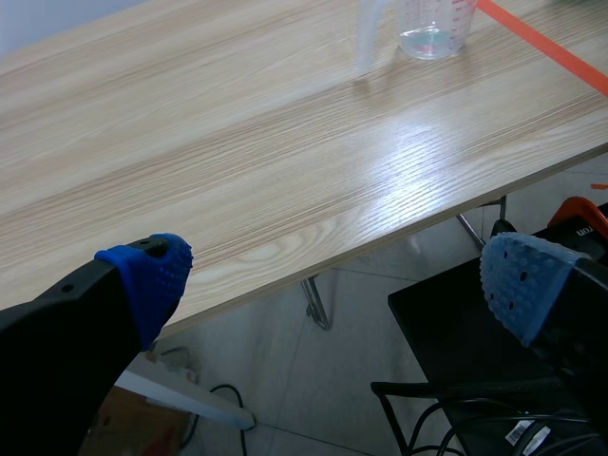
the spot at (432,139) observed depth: 352 mm
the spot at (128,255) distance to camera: 84 mm
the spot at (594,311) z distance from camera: 76 mm
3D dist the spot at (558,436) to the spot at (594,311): 407 mm
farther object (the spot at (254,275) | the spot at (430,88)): The spot at (430,88)
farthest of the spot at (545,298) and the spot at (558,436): The spot at (558,436)
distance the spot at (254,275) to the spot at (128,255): 225 mm
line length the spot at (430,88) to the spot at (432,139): 73 mm
